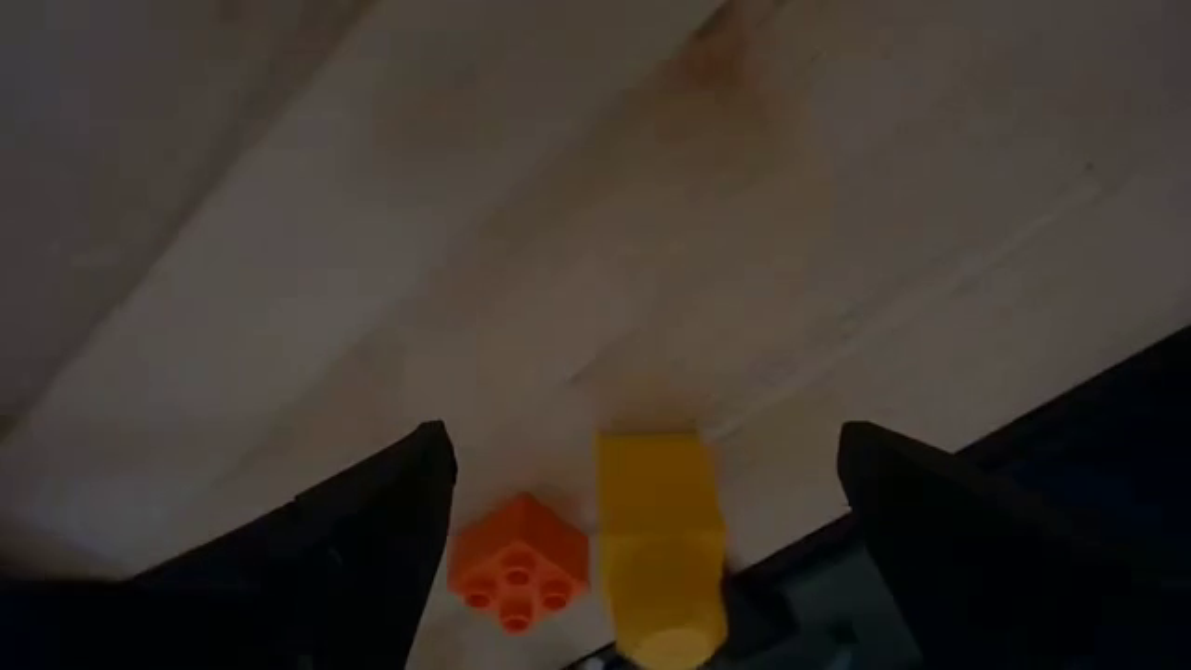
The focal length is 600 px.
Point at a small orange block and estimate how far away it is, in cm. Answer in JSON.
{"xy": [521, 562], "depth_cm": 17.5}
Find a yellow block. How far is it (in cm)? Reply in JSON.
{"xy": [659, 538], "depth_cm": 14.9}
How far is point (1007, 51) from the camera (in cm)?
12.6
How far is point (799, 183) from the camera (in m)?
0.14
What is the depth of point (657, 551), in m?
0.15
